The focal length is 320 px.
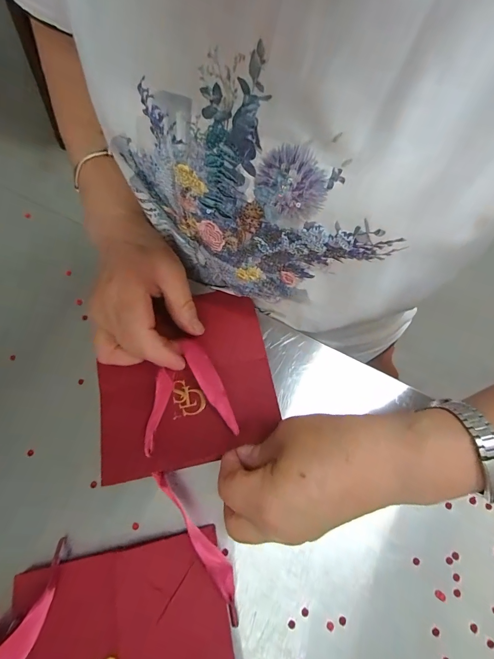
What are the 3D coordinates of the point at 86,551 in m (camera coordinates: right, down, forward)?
(-0.119, 0.165, 0.239)

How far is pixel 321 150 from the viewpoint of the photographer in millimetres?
144

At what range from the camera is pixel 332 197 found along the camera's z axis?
15.3 centimetres

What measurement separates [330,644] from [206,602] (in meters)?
0.090

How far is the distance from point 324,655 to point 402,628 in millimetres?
56

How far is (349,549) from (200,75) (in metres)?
0.308

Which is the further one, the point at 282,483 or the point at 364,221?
the point at 282,483

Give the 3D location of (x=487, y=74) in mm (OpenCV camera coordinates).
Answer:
(82, -87, 110)

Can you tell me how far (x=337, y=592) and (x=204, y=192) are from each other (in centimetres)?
28.3

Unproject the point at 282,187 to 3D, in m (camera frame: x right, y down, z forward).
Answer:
(0.018, -0.070, 0.160)

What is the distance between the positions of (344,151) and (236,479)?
18.5cm

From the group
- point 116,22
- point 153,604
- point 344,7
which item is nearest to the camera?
point 344,7

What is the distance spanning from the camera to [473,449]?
6.24 inches

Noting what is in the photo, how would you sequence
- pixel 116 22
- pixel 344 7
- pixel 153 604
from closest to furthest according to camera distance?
1. pixel 344 7
2. pixel 116 22
3. pixel 153 604

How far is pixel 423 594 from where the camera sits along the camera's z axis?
22.8 cm

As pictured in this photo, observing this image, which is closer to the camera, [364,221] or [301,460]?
[364,221]

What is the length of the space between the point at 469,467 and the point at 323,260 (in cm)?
13.2

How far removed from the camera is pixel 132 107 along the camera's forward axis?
6.50 inches

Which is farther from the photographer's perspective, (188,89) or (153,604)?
(153,604)

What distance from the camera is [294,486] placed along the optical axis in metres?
0.175

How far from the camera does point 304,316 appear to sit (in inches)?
10.16

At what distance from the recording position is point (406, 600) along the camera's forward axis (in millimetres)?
227

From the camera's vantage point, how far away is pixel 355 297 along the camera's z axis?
0.707 ft
